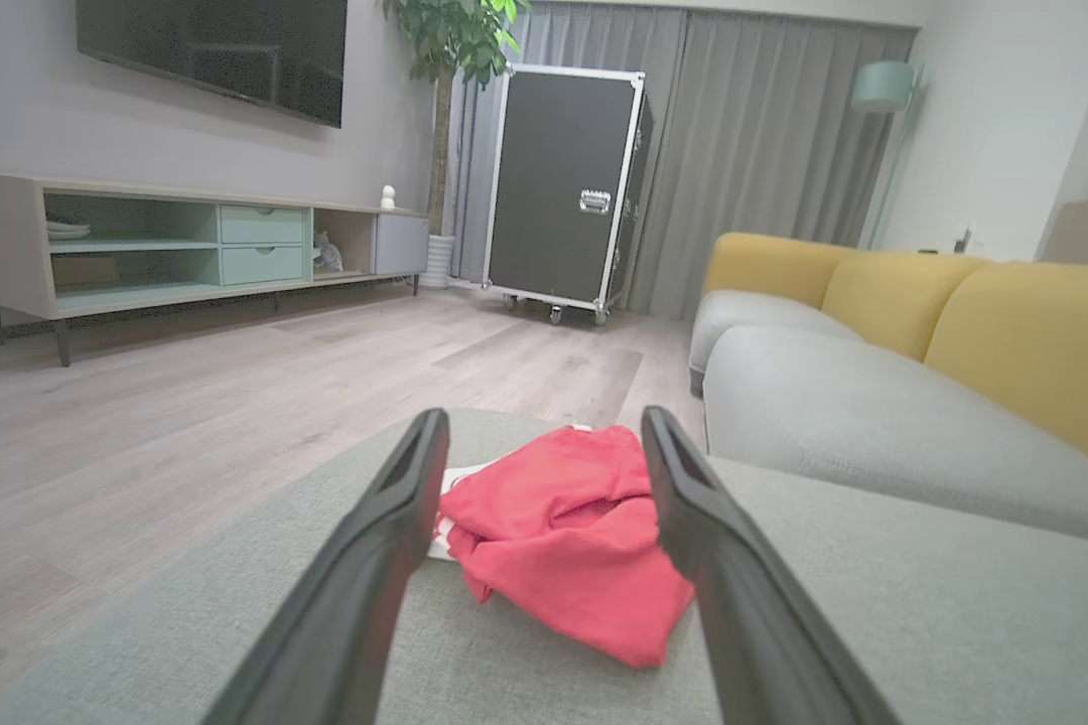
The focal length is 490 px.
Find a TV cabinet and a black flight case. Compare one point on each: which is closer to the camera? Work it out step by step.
TV cabinet: at (187, 246), depth ≈ 160.5 cm
Black flight case: at (566, 190), depth ≈ 255.0 cm
Comparison: 160.5 < 255.0
Answer: TV cabinet
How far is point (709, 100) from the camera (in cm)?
322.7
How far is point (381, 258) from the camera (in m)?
2.558
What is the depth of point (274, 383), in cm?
144.5
